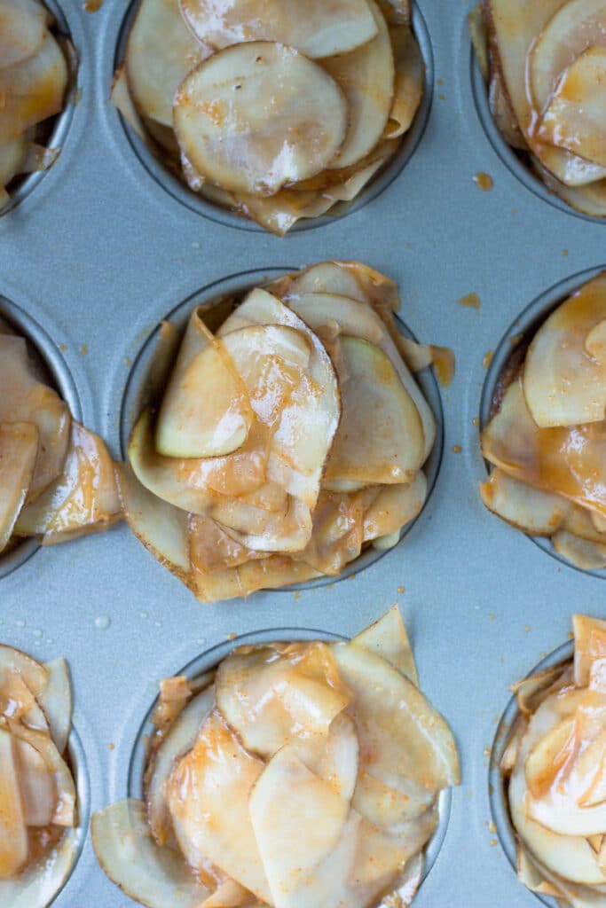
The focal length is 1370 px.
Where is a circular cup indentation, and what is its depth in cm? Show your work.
Location: (240, 287)
Opposite edges: (155, 328), (428, 499)
Size in pixels = sqrt((428 - 155)**2 + (499 - 328)**2) = 322 px
Physical size ~ 7.1 cm
Distance = focal length * physical size / size in pixels = 1370 * 7.1 / 322 = 30.2 cm
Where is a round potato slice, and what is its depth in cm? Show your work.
Location: (259, 117)
Opposite edges: (174, 117), (346, 117)
Size in pixels = 346 - 174 = 172 px
Physical size ~ 3.6 cm
Distance = focal length * physical size / size in pixels = 1370 * 3.6 / 172 = 28.7 cm
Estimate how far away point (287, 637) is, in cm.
30.7
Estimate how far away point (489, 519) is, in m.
0.310
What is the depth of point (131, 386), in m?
0.302
